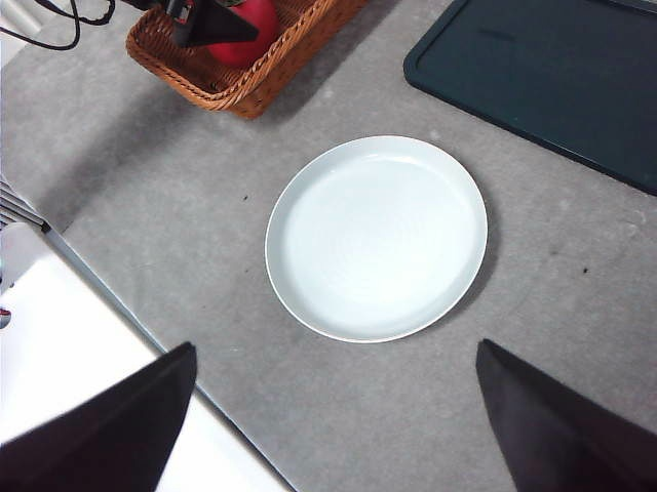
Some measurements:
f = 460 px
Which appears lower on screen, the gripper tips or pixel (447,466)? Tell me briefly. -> Pixel (447,466) is lower in the camera image.
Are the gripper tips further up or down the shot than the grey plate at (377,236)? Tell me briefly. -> In the shot, the gripper tips appear further down.
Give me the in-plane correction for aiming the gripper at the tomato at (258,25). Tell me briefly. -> Slide 7.9 cm left and 10.9 cm up.
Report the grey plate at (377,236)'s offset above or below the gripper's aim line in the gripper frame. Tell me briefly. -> You'd move 6.3 cm down.
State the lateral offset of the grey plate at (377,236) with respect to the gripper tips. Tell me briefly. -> Around 3.4 cm right.
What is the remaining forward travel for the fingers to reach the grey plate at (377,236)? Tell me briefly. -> 26.5 cm or so.
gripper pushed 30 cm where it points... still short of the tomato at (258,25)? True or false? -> True
